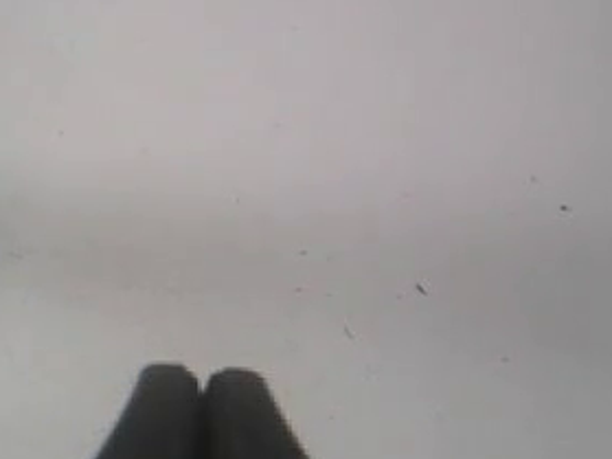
Query: What depth does the camera see pixel (248, 108) at?
a. 81.3 inches
b. 17.5 inches
c. 37.7 inches
Result: b.
Query: how far away is pixel (446, 402) from the camera in this shot
a. 8.5 inches
b. 13.2 inches
Result: b.
Query: Pick the nearer of pixel (450, 376) and pixel (110, 165).
a. pixel (450, 376)
b. pixel (110, 165)
Result: a.
Query: What's the depth of pixel (284, 319) in this frame?
a. 13.9 inches
b. 23.0 inches
Result: a.
Query: Length of the straight line joining pixel (446, 402) and pixel (284, 319)?
a. 4.8 inches
b. 10.4 inches
c. 2.2 inches
d. 1.0 inches
Result: c.
Query: In this picture, how far from the camera is pixel (356, 185)?
a. 16.2 inches
b. 8.4 inches
c. 31.4 inches
Result: a.
